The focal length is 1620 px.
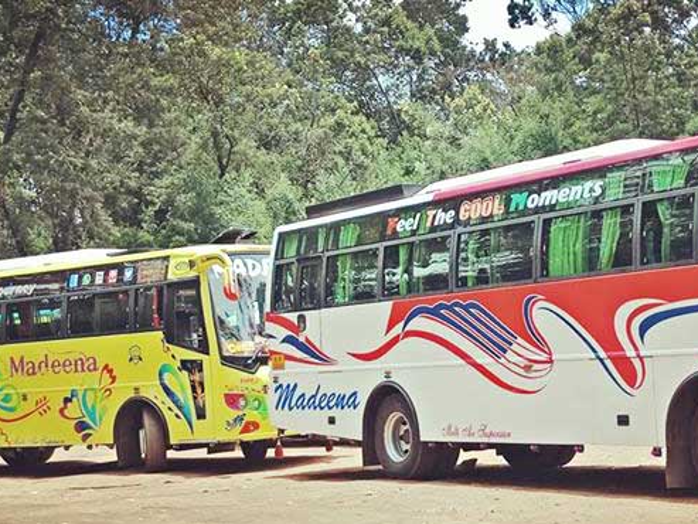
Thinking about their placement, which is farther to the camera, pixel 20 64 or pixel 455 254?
pixel 20 64

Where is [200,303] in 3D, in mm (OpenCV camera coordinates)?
(-1960, 552, 21606)

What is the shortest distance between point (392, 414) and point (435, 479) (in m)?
0.91

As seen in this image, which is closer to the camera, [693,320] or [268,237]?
[693,320]

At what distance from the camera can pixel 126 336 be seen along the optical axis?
22.7 m

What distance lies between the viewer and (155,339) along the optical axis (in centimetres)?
2224

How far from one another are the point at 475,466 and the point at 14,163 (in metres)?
24.2

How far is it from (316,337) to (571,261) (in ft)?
16.3

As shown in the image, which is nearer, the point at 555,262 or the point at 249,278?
the point at 555,262

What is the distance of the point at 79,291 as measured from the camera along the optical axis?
23.6 m

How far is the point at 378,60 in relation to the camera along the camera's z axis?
2509 inches

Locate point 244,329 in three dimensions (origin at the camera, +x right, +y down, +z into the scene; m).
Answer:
(-1.39, 0.89, 21.71)

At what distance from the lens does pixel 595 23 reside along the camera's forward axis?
42753mm

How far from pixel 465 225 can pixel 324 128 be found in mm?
34309

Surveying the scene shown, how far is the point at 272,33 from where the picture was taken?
59611 mm

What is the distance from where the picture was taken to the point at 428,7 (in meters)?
75.0

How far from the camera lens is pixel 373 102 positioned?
66.4 metres

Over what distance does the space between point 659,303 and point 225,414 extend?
27.8ft

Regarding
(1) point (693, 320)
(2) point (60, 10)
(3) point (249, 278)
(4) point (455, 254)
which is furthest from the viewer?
(2) point (60, 10)

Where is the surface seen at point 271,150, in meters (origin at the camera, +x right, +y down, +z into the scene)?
(-2.39, -3.41, 50.10)

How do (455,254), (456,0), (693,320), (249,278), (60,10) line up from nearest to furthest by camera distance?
(693,320) → (455,254) → (249,278) → (60,10) → (456,0)

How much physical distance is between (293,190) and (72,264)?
70.0ft

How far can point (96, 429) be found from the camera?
23360 mm
